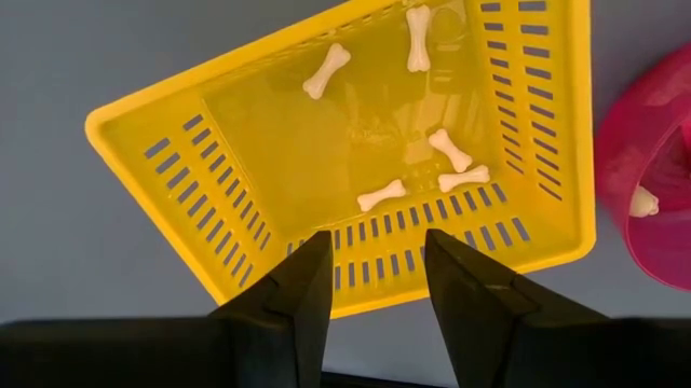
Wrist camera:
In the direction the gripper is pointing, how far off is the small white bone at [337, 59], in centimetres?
roughly 6 cm
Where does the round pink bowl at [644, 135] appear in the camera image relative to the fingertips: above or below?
above
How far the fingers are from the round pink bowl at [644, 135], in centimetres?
roughly 12 cm
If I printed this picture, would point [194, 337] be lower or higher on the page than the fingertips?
lower
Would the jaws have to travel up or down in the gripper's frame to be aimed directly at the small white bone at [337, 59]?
up
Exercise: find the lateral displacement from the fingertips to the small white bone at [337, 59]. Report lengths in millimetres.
left: 15 mm
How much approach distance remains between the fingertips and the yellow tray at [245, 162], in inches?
roughly 3 in
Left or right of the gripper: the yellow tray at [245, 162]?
left
